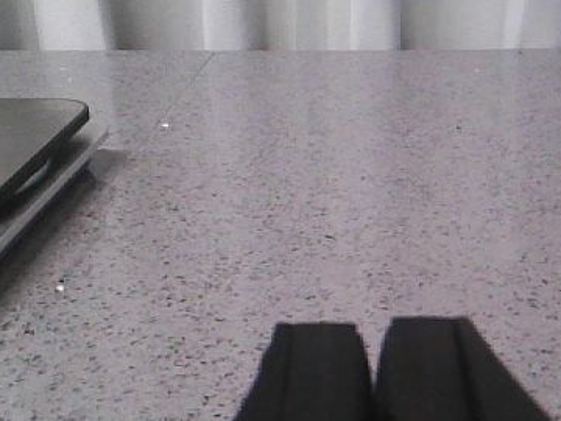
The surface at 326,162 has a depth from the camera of 17.9 inches.
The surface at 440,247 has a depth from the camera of 14.0 inches.
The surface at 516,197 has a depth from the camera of 15.7 inches.
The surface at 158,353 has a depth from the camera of 11.5 inches.
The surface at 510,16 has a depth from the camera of 26.9 inches.
